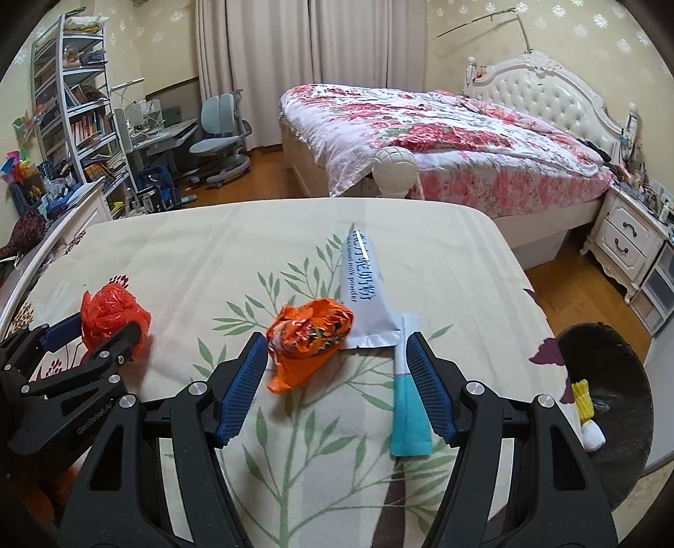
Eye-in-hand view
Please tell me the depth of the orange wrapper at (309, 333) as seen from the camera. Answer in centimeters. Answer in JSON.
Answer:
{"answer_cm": 13.3}
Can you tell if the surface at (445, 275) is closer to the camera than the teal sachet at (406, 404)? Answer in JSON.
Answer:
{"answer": false}
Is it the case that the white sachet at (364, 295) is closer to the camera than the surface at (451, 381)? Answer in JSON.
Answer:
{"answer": false}
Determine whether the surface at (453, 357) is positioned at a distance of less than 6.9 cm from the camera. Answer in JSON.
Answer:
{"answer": false}
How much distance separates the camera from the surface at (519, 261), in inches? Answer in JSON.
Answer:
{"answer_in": 40.2}
